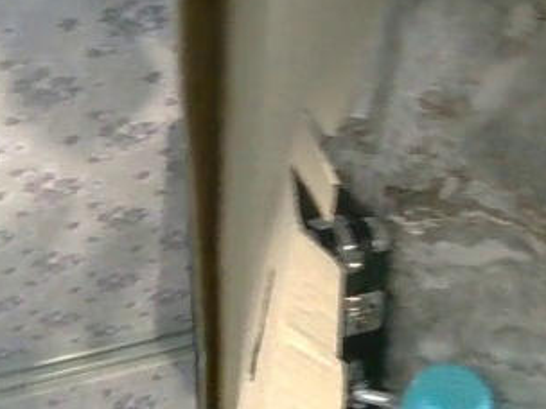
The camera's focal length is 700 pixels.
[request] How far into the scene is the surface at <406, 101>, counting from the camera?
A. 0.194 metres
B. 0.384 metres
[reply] B
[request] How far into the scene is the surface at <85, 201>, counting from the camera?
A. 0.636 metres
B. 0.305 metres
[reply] A
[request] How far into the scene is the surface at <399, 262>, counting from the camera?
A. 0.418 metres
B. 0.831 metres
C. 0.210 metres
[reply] A
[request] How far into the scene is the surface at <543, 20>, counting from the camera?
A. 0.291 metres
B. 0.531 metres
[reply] A
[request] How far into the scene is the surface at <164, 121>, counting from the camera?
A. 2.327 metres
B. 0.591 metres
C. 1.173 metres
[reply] B
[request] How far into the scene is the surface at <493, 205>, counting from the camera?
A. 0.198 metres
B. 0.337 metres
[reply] B
